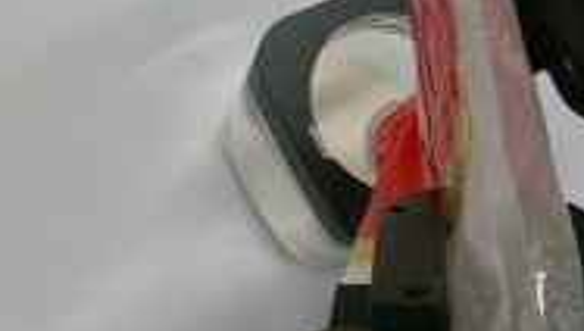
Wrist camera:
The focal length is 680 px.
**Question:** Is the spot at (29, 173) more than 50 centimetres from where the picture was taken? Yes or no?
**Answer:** no

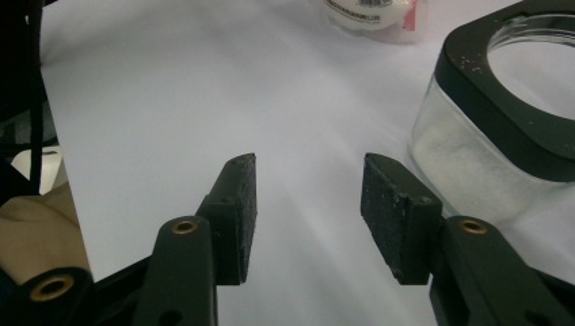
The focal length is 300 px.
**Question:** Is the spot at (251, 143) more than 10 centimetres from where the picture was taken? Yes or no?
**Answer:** yes

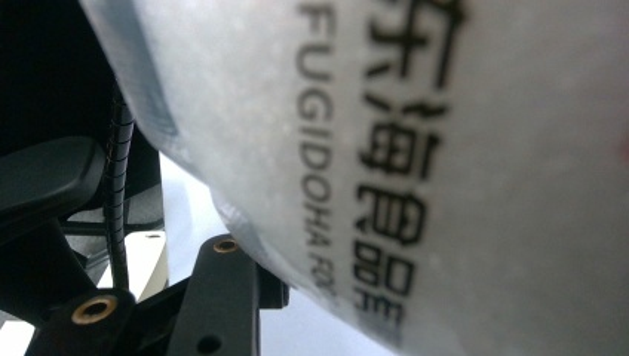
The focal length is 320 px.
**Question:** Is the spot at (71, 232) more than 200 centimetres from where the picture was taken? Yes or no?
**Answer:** no

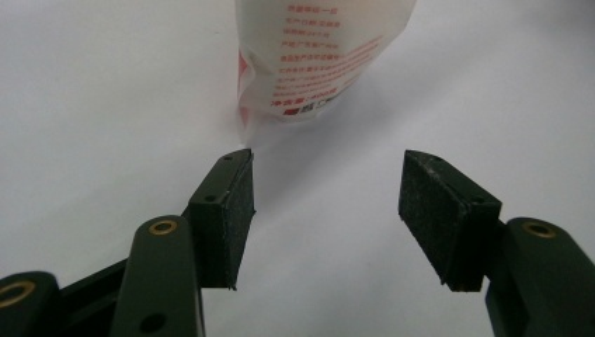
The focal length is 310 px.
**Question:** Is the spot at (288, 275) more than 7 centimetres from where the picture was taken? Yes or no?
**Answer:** yes

